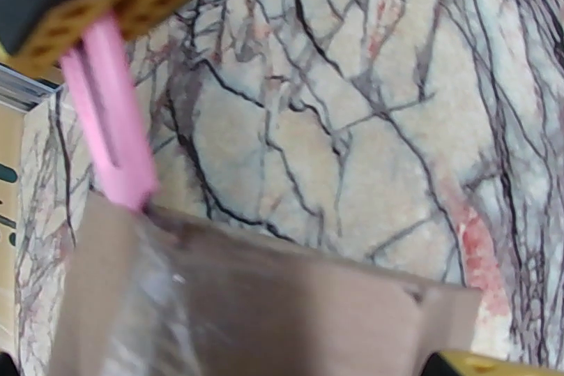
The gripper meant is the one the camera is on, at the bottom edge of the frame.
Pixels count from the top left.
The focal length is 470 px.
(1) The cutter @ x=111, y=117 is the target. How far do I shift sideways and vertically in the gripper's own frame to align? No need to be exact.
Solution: 2 cm to the left, 3 cm up
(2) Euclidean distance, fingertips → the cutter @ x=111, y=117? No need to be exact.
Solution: around 8 cm
